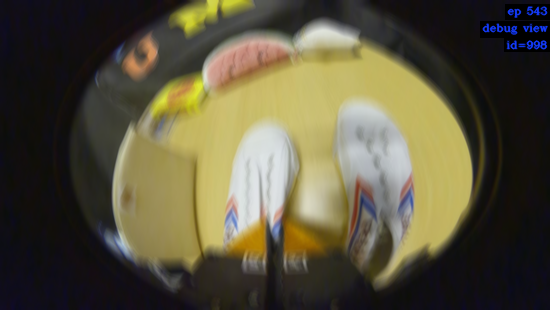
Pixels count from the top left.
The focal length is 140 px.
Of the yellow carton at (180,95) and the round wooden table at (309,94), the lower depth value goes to the round wooden table.
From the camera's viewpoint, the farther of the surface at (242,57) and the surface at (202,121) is the surface at (202,121).
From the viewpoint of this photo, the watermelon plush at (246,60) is 263 mm away.
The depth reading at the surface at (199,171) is 255 mm.
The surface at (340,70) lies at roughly 233 mm from the camera.
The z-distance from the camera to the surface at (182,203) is 193 mm.
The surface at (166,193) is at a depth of 165 mm.
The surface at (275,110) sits 245 mm from the camera.
